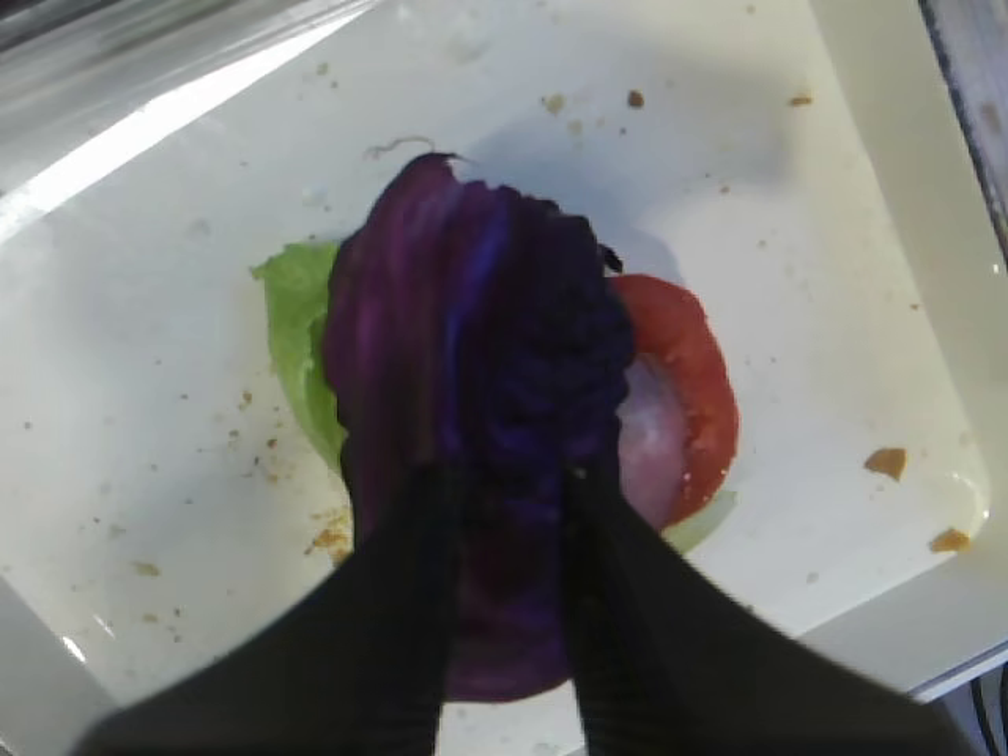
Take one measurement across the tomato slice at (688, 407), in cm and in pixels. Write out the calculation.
Actual size ≈ 5.1 cm
Edge pixels: (659, 280), (710, 499)
Size in the image = √((710 - 659)² + (499 - 280)²) = 225 px
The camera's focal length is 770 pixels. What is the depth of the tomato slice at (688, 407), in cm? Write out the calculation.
Depth = focal length × actual size / size in the image = 770 × 5.1 / 225 = 17.5 cm
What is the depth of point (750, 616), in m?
0.076
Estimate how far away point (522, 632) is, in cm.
11.9
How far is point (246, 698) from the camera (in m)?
0.060
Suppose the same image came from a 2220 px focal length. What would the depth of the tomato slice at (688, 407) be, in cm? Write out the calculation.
Depth = focal length × actual size / size in the image = 2220 × 5.1 / 225 = 50.3 cm
